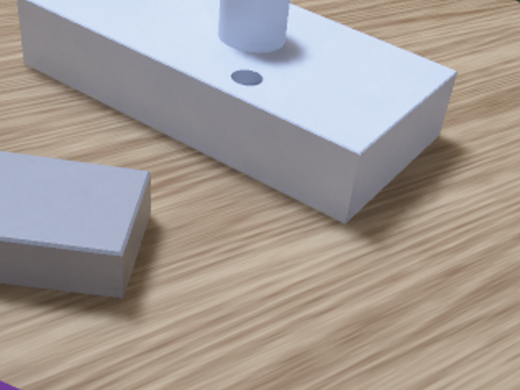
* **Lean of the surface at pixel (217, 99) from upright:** 1°
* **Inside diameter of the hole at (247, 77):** 0.4 in
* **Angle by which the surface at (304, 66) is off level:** 0°
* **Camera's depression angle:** 37°
